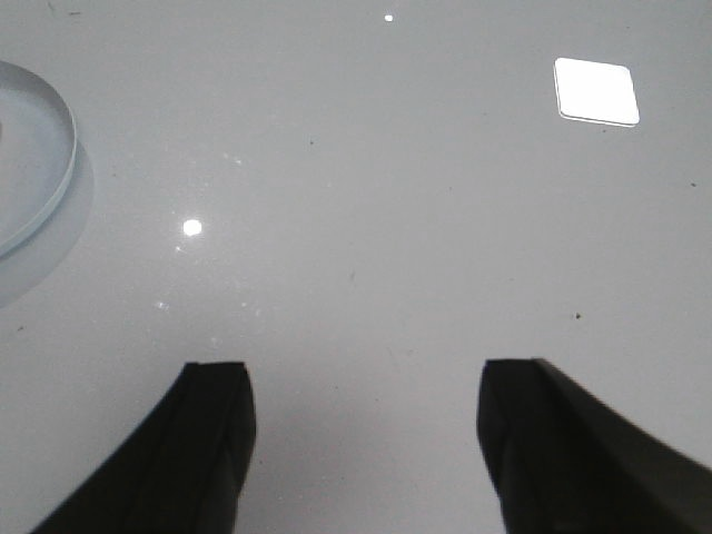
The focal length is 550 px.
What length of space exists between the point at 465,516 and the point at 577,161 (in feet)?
0.91

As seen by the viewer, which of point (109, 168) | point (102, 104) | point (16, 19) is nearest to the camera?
point (109, 168)

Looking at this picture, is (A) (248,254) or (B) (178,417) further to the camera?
(A) (248,254)

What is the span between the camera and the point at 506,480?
0.10 m

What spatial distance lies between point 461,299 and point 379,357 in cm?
6.9

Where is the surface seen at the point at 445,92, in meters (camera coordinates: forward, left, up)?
(0.455, -0.077, 0.134)

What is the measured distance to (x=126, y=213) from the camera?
37.2cm

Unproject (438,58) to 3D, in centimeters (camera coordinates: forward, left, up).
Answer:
(47.5, -7.5, 16.9)

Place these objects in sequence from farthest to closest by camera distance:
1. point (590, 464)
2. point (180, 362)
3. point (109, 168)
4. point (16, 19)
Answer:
point (16, 19), point (109, 168), point (180, 362), point (590, 464)

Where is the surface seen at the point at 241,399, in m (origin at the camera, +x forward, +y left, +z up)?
(0.104, 0.021, -0.028)

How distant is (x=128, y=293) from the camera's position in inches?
13.52

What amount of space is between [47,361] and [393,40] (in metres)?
0.36

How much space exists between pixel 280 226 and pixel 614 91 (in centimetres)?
31.4

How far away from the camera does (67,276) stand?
345mm

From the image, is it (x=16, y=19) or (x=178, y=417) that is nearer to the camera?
(x=178, y=417)

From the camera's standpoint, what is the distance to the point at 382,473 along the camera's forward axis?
30.4 centimetres

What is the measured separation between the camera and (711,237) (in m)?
0.41

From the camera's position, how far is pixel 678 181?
16.91 inches

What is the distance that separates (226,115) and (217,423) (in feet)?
1.20

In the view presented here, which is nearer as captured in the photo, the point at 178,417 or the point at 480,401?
the point at 178,417

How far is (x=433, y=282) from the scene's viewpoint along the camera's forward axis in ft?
1.20

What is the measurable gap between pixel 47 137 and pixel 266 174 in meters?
0.16

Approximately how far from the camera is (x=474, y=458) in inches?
12.29
